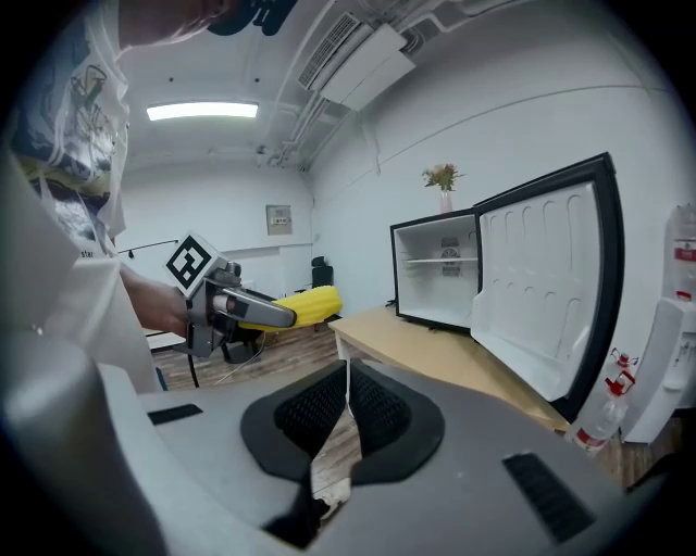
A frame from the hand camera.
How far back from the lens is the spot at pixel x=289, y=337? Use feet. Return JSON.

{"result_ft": 7.8}

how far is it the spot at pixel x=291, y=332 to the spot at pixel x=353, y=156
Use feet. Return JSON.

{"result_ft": 9.1}

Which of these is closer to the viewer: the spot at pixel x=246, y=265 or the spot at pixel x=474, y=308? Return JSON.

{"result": "spot at pixel x=474, y=308"}

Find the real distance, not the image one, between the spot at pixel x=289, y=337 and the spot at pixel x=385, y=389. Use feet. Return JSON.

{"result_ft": 8.6}

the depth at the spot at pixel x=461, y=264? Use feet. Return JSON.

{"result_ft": 2.3}

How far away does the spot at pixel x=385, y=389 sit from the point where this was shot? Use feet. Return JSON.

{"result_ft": 0.2}

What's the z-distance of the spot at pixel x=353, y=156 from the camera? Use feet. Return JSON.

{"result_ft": 6.3}

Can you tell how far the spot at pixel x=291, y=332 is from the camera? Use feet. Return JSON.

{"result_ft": 8.3}

